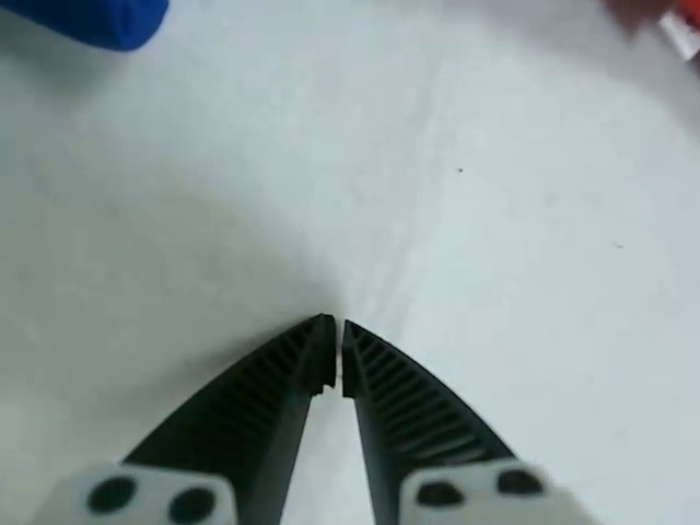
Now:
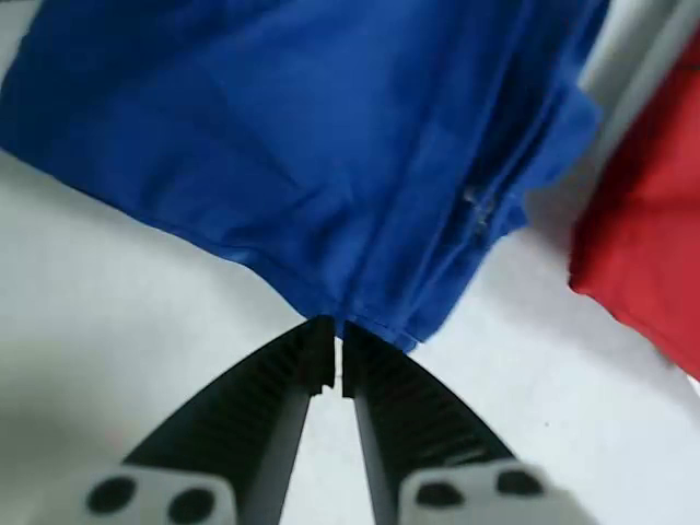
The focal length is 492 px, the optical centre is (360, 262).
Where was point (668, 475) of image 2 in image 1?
[651, 227]
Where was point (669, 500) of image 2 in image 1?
[659, 265]
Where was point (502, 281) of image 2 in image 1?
out of view
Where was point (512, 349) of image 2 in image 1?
[370, 56]
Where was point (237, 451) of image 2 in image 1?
on the gripper
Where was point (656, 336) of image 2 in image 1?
out of view
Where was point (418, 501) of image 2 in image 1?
on the gripper
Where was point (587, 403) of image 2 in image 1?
[514, 133]
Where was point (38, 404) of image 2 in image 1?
out of view
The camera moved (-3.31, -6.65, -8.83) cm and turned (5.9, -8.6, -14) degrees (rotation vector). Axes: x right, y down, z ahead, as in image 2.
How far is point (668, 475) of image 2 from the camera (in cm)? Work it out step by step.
Same point in image 1: (651, 227)
Lens distortion: small
Without the rotation = (651, 227) rotated by (-5.9, 8.6, 14) degrees = (756, 366)
Shift in y = 366 - 475 = -109 px
Pixels from centre = 366 - 262 = 104 px
Depth = (focal length * move down - pixels from centre * move ahead) / shift = (492 * (-6.65) - 104 * (-8.83)) / (-109) = (-3271.8 - (-918.32)) / (-109) = -2353.48 / (-109) = 21.6 cm
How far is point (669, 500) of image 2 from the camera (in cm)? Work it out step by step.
Same point in image 1: (659, 265)
Lens distortion: small
Without the rotation = (659, 265) rotated by (-5.9, 8.6, 14) degrees = (758, 410)
Shift in y = 410 - 500 = -90 px
Pixels from centre = 410 - 262 = 148 px
Depth = (focal length * move down - pixels from centre * move ahead) / shift = (492 * (-6.65) - 148 * (-8.83)) / (-90) = (-3271.8 - (-1306.84)) / (-90) = -1964.96 / (-90) = 21.8 cm
